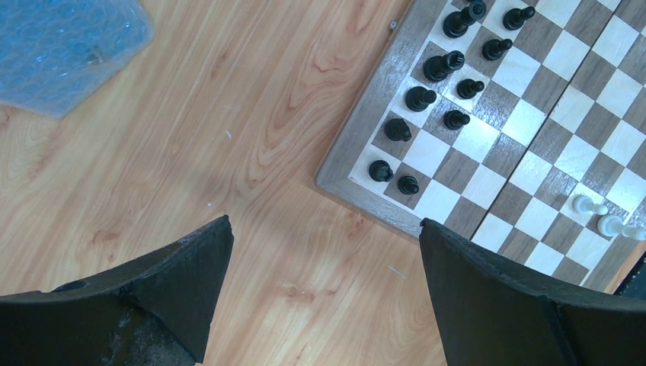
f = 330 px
my fingertips and the small black pawn at pixel (519, 18): how far apart?
Answer: 9.0 inches
tcp to the white pawn at pixel (584, 205) along the approach axis, how far
Answer: 3.3 inches
To grab the round-headed black chessman at pixel (420, 97), do I steer left or right?
Answer: right
What forward distance along the tool axis separates the fingertips from the round-headed black chessman at pixel (420, 97)?
Answer: 5.0 inches
